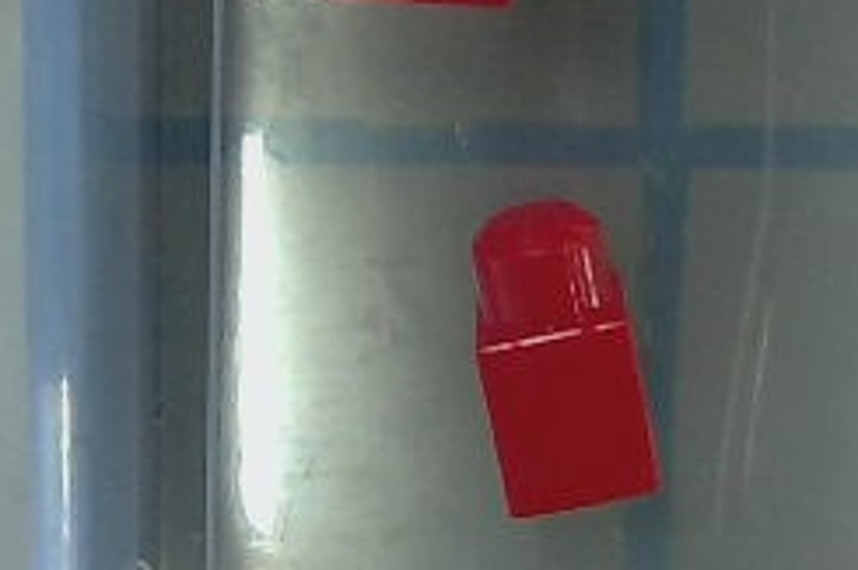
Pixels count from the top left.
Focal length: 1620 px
To grasp the red block at pixel <562, 372>, what opening width is needed? I need it in inches. Answer: It measures about 1.2 in.
What is the distance between the camera and the red block at pixel <562, 372>? I need it in inches. Answer: Roughly 12.3 in.
Quick question, how long is the red block at pixel <562, 372>? I need it in inches. Answer: Maybe 2.4 in.
